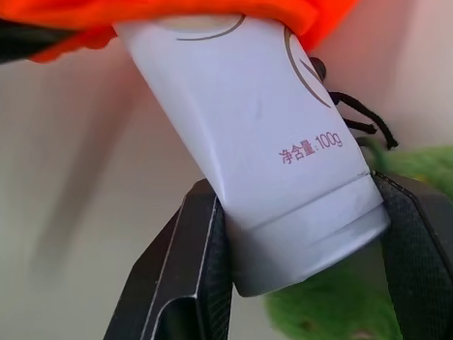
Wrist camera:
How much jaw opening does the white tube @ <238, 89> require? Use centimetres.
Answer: My estimate is 3.6 cm.
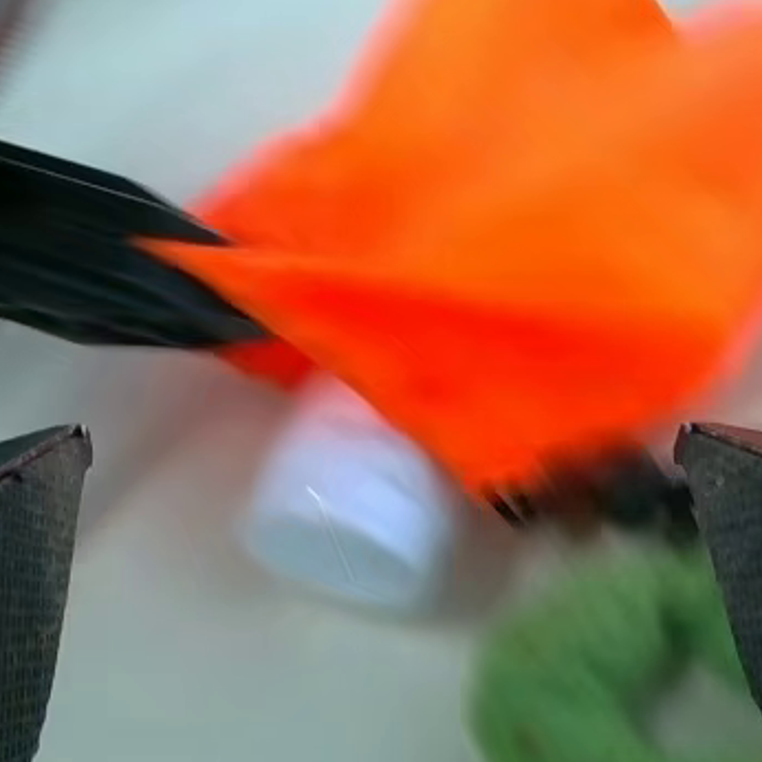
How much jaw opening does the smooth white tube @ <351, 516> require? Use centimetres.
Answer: My estimate is 4.2 cm.
